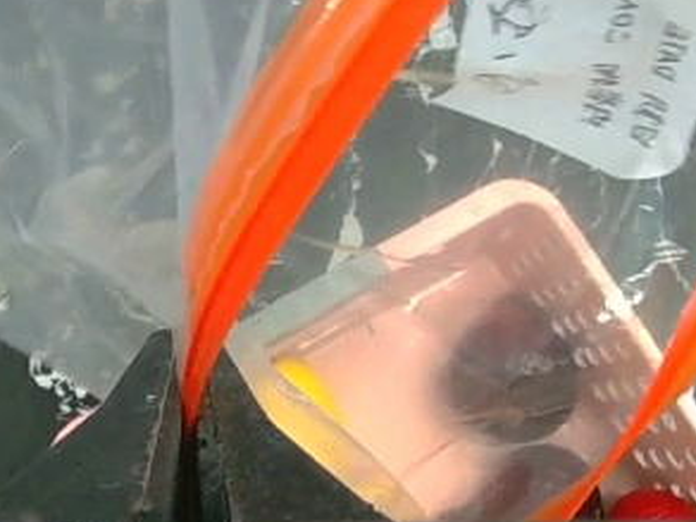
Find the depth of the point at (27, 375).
Around 0.410 metres
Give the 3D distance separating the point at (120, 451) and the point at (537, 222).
Around 0.276 metres
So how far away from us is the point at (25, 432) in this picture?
Around 0.405 metres
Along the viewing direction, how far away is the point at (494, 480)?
Around 0.401 metres
